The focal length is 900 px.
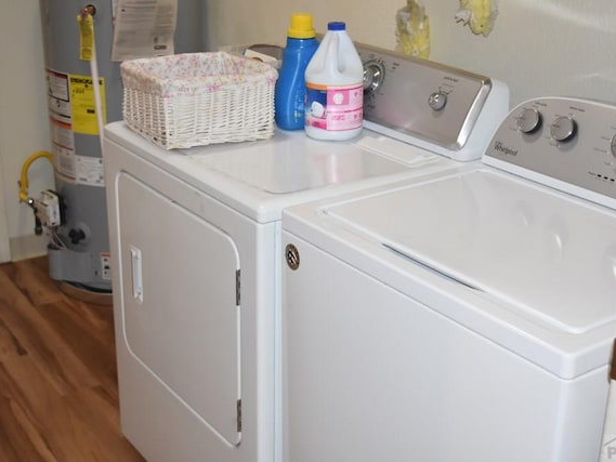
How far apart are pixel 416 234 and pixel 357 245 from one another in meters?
0.10

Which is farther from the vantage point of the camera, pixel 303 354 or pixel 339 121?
pixel 339 121

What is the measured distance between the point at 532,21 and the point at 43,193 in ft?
6.32

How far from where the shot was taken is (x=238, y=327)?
1.61m

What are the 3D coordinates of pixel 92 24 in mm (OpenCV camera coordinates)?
(-655, -629, 2717)

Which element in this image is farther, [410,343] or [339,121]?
[339,121]

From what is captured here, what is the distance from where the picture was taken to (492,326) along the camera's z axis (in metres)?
1.13

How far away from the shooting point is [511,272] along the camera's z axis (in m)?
1.25

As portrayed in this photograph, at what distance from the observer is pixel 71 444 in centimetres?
234

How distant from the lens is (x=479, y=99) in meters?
1.71

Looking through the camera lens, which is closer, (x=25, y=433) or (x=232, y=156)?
(x=232, y=156)

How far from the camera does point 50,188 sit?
3388 mm

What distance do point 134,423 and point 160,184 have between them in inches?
28.4

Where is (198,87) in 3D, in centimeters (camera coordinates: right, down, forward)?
(-21, -28, 173)

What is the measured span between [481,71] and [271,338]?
0.76 meters

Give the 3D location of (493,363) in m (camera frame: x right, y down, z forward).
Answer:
(0.23, 0.17, 1.14)

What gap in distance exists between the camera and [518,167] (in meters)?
1.64

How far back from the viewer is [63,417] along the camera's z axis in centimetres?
245

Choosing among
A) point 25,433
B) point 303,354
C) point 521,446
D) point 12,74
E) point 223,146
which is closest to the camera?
point 521,446

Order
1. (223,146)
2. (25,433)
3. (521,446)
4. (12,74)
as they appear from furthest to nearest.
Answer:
(12,74)
(25,433)
(223,146)
(521,446)

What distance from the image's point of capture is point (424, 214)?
146cm

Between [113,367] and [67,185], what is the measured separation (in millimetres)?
696

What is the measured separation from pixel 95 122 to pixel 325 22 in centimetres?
93
